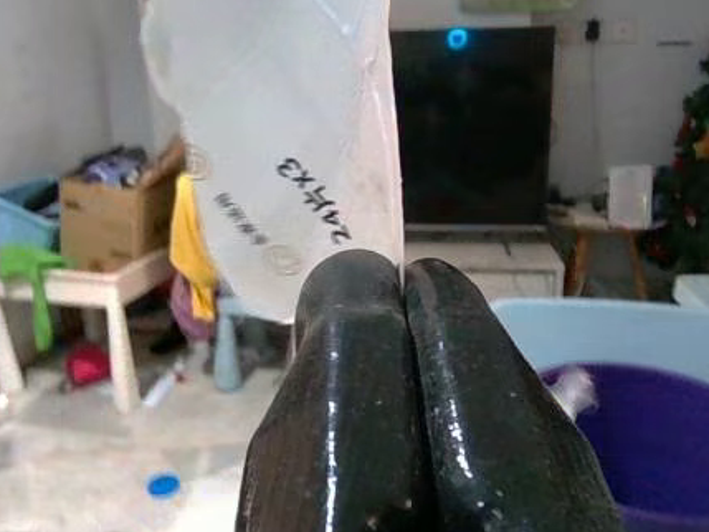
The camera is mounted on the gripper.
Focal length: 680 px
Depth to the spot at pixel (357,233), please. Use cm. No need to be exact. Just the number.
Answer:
14
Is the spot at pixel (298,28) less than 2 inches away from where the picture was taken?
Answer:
No
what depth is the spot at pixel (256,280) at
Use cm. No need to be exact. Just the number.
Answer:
15
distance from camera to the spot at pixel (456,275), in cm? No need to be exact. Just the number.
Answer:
9
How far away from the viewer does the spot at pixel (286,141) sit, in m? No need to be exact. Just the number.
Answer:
0.14
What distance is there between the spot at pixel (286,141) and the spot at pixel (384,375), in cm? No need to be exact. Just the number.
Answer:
9
